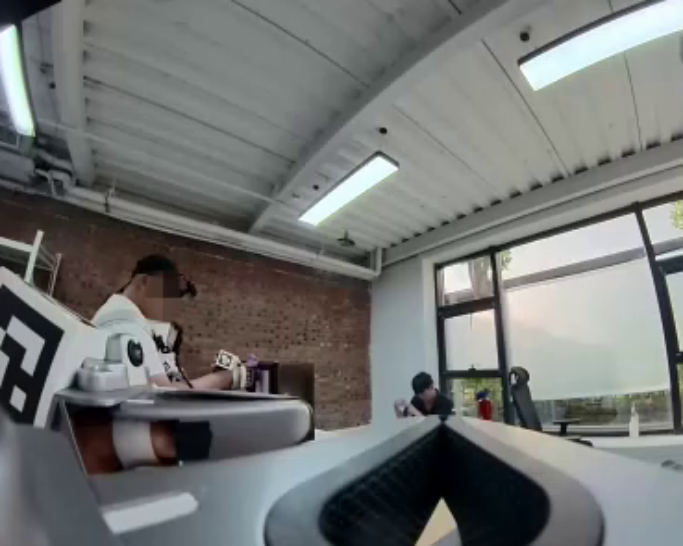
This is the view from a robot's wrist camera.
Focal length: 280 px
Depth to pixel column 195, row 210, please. 3323 mm
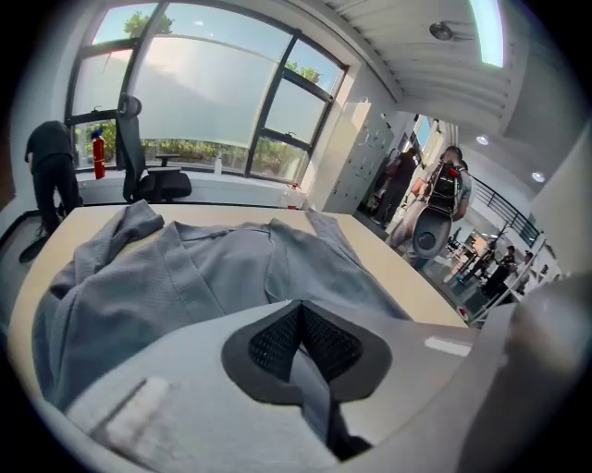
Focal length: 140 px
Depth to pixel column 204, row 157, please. 1431 mm
